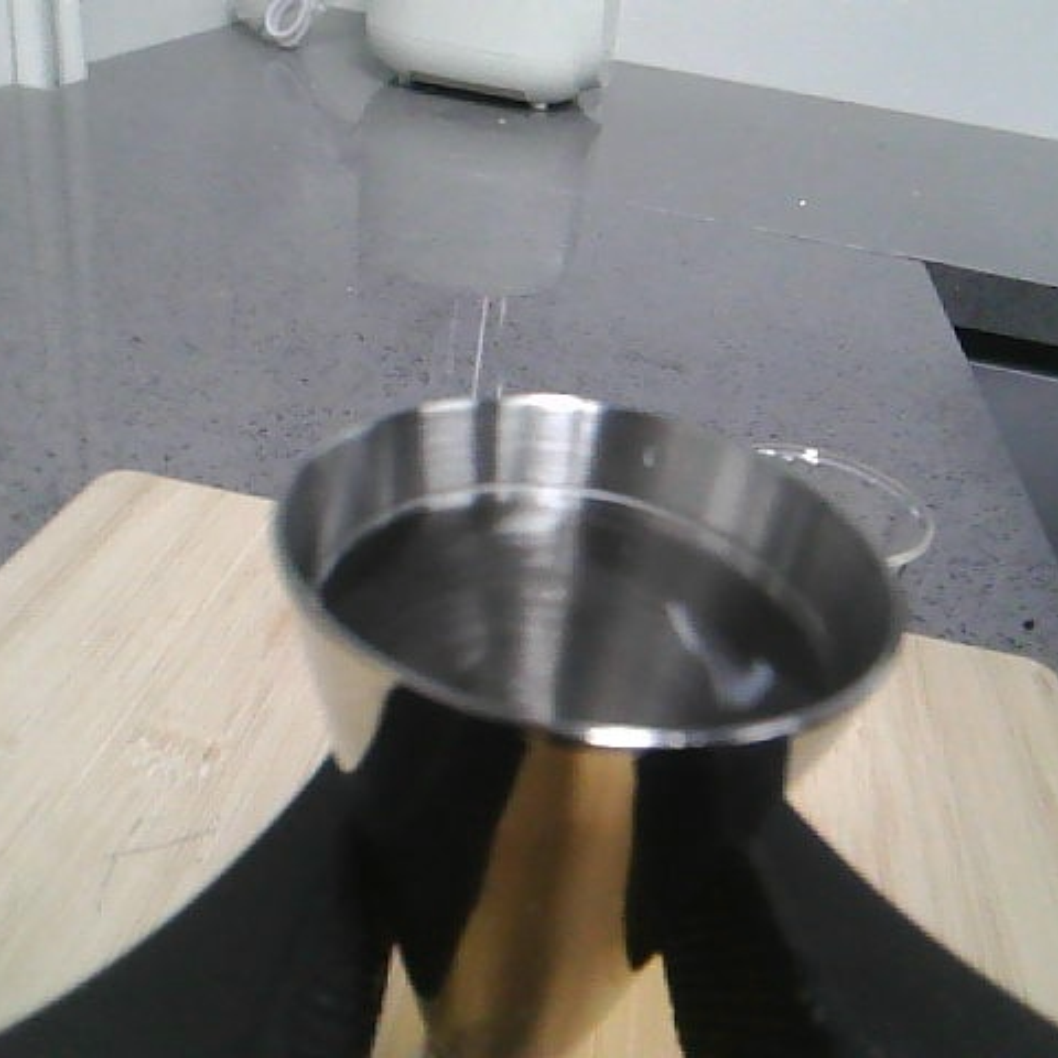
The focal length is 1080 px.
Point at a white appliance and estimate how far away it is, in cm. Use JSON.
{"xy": [494, 38], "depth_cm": 88.6}
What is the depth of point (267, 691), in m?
0.25
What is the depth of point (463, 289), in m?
0.55
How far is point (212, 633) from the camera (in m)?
0.27
